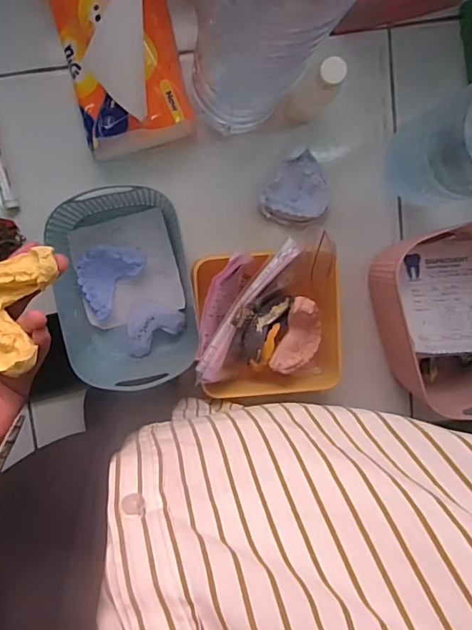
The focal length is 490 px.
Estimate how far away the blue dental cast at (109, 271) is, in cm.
48.3
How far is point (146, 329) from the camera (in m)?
0.479
